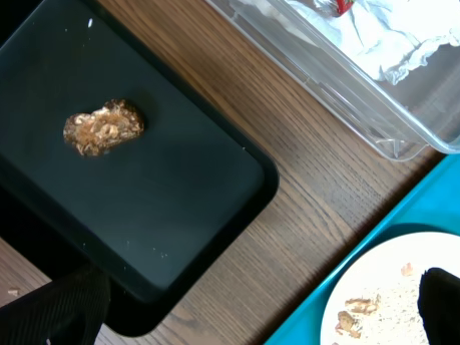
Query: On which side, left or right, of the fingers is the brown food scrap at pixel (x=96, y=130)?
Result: left
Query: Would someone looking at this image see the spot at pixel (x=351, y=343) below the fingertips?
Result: yes
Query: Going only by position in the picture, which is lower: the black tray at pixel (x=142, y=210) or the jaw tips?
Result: the jaw tips
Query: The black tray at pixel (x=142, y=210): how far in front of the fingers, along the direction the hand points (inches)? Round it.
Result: 7 inches
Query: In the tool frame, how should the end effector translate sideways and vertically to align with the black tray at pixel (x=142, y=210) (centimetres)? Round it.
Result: left 11 centimetres, down 9 centimetres
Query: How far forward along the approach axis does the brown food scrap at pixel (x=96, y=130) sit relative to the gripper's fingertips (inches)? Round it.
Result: 7 inches
